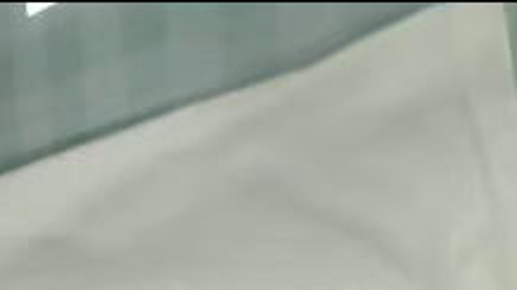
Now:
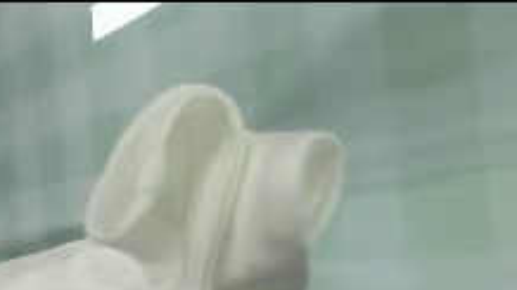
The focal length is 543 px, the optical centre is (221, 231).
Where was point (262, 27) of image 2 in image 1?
out of view
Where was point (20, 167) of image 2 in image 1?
out of view
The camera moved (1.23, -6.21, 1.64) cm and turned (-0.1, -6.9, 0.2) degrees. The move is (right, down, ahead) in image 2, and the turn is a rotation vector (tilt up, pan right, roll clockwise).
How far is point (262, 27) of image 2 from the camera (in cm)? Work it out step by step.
Match in image 1: out of view, so can't triangulate
Estimated depth: about 29.4 cm
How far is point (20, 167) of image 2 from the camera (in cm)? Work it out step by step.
Match in image 1: out of view, so can't triangulate
Estimated depth: about 48.6 cm
